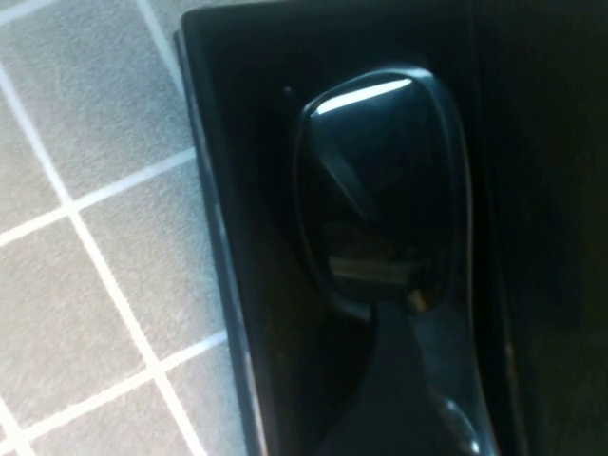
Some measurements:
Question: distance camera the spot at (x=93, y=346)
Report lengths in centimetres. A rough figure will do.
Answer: About 15 cm from the camera.

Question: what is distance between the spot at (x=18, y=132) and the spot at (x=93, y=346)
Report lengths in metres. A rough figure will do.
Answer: Close to 0.06 m.

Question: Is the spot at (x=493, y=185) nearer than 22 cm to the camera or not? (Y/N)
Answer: Y

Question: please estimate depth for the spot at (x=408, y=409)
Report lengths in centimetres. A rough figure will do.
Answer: Somewhere near 8 cm.

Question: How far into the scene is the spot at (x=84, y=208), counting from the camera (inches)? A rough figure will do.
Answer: Depth: 6 in.

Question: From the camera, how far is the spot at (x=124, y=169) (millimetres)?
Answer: It's roughly 151 mm from the lens.

